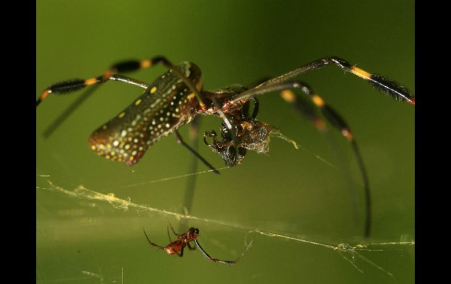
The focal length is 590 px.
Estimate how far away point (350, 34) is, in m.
0.129
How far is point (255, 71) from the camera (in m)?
0.131
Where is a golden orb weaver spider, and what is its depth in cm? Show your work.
Position in the image: (221, 103)
Endpoints: (36, 106), (414, 103)
Size in pixels = √((414 - 36)² + (106 - 103)²) = 378 px
Actual size ≈ 6.2 cm
Depth = focal length × actual size / size in pixels = 590 × 6.2 / 378 = 9.7 cm
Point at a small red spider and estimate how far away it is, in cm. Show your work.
Position in the image: (187, 240)
Endpoints: (144, 235), (243, 255)
Size in pixels = √((243 - 144)² + (255 - 235)²) = 101 px
Actual size ≈ 1.9 cm
Depth = focal length × actual size / size in pixels = 590 × 1.9 / 101 = 11.1 cm
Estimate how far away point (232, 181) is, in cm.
13.1
